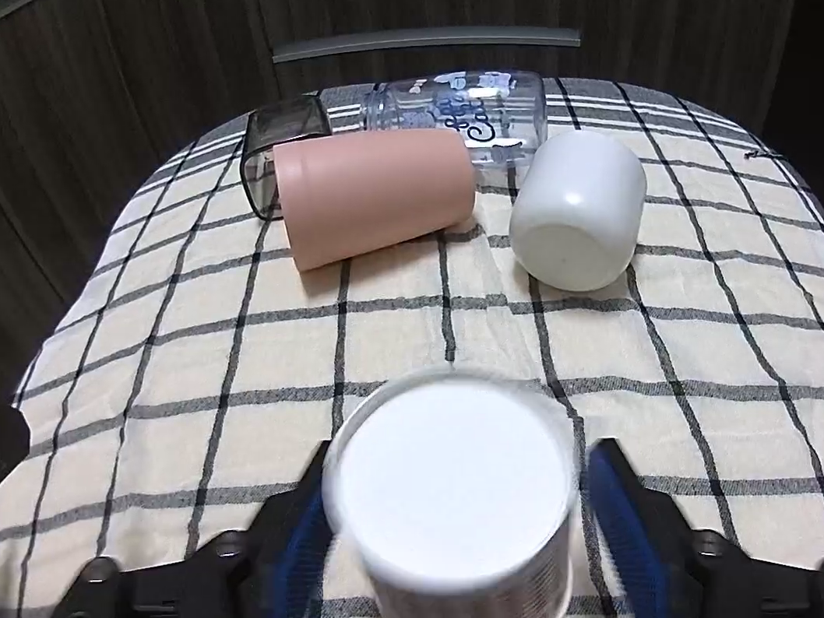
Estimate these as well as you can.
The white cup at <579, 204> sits 21.0 cm from the camera.
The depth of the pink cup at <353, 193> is 23.1 cm.
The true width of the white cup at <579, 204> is 6.1 cm.
